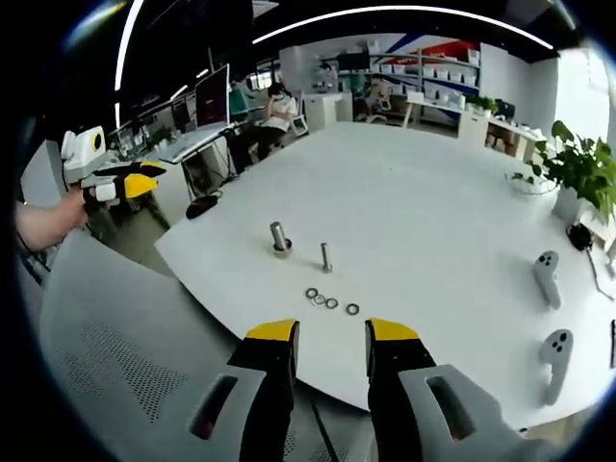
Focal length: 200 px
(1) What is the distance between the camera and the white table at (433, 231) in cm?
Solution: approximately 37.3 cm
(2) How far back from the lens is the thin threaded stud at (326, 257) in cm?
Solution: approximately 31.1 cm
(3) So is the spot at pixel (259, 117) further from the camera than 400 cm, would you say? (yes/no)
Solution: no
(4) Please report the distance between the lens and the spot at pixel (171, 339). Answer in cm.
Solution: approximately 23.6 cm
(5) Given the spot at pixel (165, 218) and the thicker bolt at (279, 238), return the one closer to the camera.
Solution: the thicker bolt at (279, 238)
